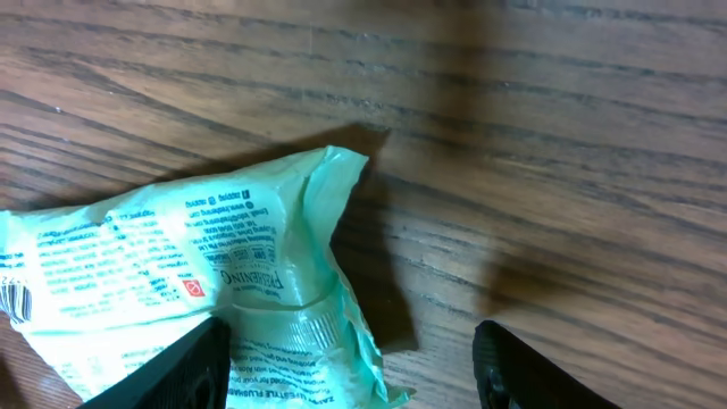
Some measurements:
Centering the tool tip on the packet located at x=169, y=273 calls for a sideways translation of 5 cm left.
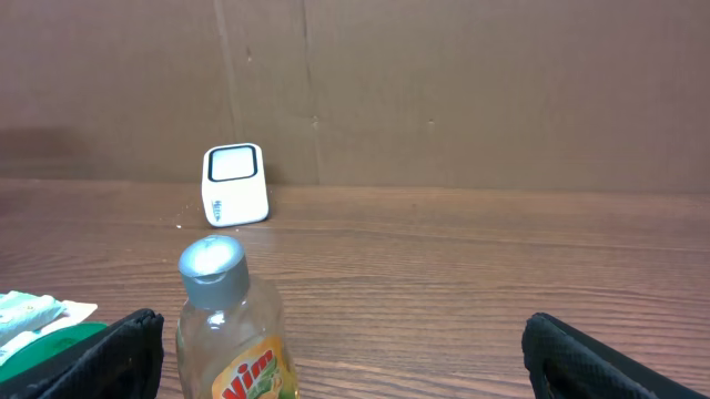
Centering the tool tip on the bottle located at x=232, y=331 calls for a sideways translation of 6 cm left.
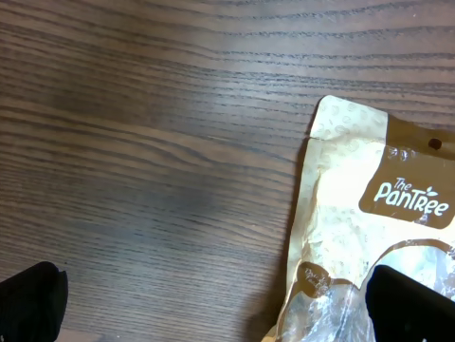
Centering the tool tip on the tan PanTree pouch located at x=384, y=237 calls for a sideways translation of 12 cm right.
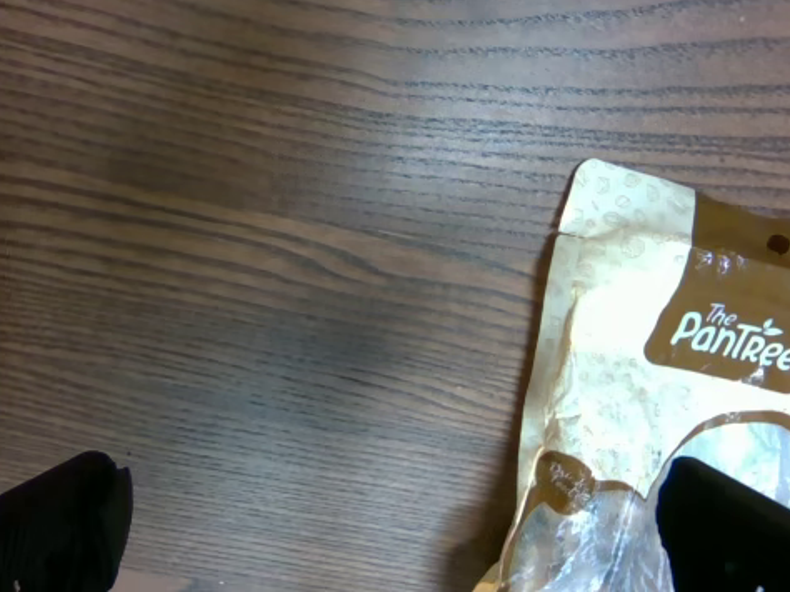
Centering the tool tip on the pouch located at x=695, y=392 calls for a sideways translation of 12 cm right.
